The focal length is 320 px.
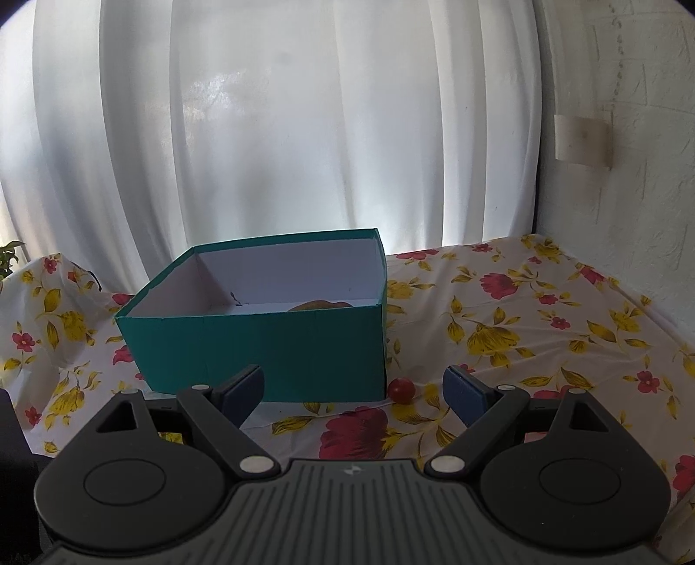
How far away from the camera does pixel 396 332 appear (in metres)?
0.40

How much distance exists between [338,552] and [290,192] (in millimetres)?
561

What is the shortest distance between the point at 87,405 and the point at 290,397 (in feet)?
0.95

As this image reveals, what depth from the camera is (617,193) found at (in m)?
0.39

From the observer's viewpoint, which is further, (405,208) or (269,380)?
(405,208)

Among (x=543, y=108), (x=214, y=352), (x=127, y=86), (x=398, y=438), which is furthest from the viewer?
(x=543, y=108)

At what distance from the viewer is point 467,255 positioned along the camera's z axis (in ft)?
1.95

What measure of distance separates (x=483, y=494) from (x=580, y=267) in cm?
61.3

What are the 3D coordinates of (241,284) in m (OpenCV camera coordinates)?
(-0.171, -0.014, 0.482)

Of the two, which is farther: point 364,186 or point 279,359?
point 364,186

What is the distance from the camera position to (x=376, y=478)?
0.173 feet

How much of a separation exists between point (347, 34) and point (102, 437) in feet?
1.91

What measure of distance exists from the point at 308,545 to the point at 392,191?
57.7 centimetres

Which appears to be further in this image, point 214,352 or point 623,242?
point 623,242

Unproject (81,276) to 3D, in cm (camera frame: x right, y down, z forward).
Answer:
(-53.5, -3.3, 47.5)

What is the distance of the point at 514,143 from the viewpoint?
0.55 metres

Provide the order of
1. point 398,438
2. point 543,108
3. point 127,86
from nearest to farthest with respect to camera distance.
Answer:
point 398,438
point 127,86
point 543,108

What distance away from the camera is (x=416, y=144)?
0.52 m

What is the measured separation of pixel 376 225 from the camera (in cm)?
59.9

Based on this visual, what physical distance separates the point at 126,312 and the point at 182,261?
0.467 feet

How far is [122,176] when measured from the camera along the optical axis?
0.44 metres

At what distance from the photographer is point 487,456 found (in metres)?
0.06

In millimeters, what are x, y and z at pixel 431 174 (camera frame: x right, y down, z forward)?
(144, -215, 547)
